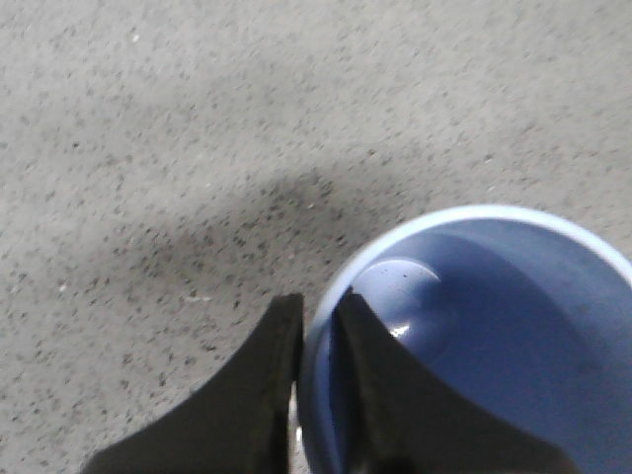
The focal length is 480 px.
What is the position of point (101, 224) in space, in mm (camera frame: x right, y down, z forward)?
(-99, 4, 223)

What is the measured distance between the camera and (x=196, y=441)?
63 mm

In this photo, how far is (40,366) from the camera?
0.21m

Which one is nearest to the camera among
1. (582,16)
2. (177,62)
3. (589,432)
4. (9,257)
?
(589,432)

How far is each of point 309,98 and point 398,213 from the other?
0.07m

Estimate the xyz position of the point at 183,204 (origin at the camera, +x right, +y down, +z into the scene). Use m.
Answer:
(-0.063, -0.005, 0.230)

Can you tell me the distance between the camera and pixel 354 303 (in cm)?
11.1

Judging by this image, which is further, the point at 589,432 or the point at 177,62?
the point at 177,62

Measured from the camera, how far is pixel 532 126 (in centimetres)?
26.6

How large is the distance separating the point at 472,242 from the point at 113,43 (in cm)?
19.2

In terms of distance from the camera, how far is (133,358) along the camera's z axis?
217mm

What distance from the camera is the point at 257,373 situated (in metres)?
0.08

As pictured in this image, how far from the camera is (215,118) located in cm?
23.8

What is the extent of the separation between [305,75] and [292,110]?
20 mm

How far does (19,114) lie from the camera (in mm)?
224

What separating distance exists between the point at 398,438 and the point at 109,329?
0.18m

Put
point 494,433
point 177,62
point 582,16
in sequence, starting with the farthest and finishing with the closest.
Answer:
point 582,16 → point 177,62 → point 494,433

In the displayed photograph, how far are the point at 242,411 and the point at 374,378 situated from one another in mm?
22

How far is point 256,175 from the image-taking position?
0.24 meters

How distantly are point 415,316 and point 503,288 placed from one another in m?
0.04

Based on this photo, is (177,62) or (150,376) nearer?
(150,376)

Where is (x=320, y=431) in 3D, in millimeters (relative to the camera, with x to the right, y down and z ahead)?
(1, 48, 107)

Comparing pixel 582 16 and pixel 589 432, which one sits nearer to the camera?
pixel 589 432
